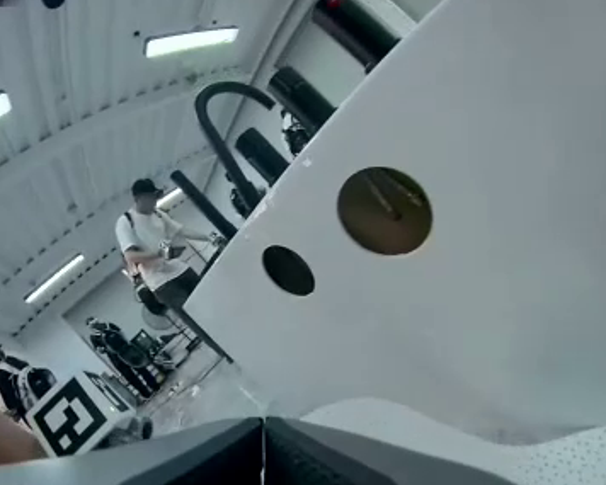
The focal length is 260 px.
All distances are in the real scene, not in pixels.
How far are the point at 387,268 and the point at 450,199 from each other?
115 millimetres

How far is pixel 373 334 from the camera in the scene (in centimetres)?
39.5

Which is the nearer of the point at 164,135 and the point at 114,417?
the point at 114,417

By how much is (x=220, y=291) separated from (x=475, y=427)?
643 mm

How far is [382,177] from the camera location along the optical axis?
0.865ft

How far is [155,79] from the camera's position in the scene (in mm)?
2652

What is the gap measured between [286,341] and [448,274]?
1.364 ft

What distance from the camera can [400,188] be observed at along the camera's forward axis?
258 millimetres

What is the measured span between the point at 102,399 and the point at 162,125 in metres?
4.28

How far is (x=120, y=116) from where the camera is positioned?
2.42 meters

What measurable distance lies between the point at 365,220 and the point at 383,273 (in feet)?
0.24

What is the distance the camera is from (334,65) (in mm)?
3377

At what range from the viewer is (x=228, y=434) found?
2.89 inches

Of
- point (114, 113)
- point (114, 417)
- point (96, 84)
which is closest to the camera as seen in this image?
point (114, 417)

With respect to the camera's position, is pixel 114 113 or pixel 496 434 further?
pixel 114 113

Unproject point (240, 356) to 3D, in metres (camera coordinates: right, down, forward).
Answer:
(-0.226, 0.417, 0.863)

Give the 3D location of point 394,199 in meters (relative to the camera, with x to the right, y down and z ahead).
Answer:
(0.095, -0.046, 0.269)

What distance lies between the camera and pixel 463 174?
0.710ft

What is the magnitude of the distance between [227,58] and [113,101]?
1.77 metres

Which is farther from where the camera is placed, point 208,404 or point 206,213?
point 208,404

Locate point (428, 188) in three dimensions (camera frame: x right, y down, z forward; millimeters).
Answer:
(119, -54, 242)

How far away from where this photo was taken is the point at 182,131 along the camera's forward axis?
402.6 centimetres

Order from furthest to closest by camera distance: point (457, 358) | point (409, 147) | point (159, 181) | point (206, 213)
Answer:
point (159, 181)
point (206, 213)
point (457, 358)
point (409, 147)
